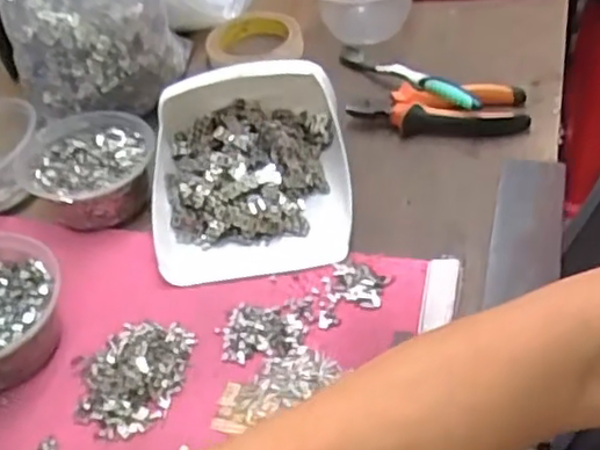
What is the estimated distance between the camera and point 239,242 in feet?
1.898

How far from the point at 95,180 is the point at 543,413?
393mm

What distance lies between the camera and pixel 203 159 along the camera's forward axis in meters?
0.599

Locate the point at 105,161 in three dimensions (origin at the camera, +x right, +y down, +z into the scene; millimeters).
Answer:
(-162, -53, 624)

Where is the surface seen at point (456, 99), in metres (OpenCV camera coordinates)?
(0.134, -0.107, 0.644)

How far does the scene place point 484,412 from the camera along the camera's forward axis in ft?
1.156

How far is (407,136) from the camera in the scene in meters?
0.662

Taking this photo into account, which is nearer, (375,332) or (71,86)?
(375,332)

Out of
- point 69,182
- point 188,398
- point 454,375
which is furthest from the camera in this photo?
point 69,182

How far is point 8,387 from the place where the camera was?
509 mm

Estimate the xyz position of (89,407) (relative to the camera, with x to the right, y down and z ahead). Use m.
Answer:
(-0.138, 0.120, 0.493)

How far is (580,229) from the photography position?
971 millimetres

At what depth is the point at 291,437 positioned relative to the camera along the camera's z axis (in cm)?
36.8

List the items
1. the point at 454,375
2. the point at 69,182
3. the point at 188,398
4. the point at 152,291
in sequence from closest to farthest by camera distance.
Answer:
1. the point at 454,375
2. the point at 188,398
3. the point at 152,291
4. the point at 69,182

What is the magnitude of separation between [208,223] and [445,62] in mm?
368

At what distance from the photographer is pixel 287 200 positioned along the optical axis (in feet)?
1.927

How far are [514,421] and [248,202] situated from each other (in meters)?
0.281

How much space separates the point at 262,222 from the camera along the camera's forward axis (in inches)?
22.65

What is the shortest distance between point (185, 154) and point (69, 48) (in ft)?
0.437

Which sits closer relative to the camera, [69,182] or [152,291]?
[152,291]

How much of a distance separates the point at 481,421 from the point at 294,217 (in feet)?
0.861

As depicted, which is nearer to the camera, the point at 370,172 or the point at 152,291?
the point at 152,291

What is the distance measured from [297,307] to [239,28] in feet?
1.306
